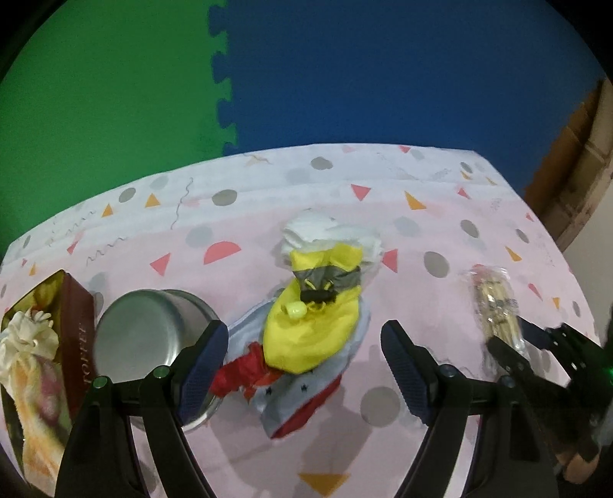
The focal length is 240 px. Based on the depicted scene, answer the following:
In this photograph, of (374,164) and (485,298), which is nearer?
(485,298)

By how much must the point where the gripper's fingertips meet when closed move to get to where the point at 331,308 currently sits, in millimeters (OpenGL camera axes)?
(16, 7, -3)

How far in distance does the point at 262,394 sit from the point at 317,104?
14.05 inches

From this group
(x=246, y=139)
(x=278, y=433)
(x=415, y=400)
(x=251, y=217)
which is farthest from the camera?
(x=246, y=139)

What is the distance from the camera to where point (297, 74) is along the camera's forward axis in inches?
9.91

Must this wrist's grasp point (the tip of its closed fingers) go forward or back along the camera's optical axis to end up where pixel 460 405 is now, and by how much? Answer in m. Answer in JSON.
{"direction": "back", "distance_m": 0.080}

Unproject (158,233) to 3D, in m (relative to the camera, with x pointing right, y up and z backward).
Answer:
(-0.165, 0.031, -0.229)

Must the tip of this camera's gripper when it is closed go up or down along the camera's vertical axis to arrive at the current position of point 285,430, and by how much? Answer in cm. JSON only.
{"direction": "down", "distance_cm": 6.5}

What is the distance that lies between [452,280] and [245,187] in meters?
0.26

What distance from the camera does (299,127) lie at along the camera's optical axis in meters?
0.32

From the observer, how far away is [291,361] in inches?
4.99

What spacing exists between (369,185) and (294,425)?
27.5 cm

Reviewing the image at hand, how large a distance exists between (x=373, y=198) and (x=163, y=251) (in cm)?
24.6

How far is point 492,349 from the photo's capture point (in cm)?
15.5

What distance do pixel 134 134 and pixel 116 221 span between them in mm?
132

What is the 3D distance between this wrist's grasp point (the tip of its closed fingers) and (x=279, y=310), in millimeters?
20

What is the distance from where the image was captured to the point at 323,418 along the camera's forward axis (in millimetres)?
137

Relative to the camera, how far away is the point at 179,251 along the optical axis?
0.708 ft

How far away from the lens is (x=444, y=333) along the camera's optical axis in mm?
176

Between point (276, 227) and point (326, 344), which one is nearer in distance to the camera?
point (326, 344)

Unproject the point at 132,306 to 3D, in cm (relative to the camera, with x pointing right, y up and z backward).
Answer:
(-12.5, -3.4, -13.5)

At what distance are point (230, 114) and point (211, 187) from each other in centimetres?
11.8

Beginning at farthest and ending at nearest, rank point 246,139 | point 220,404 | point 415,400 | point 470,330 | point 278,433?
point 246,139, point 470,330, point 220,404, point 278,433, point 415,400

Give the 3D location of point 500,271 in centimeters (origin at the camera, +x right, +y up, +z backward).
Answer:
(24.0, -1.4, -21.6)

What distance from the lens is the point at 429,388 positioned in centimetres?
6.2

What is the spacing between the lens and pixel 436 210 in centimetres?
27.1

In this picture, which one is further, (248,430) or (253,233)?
(253,233)
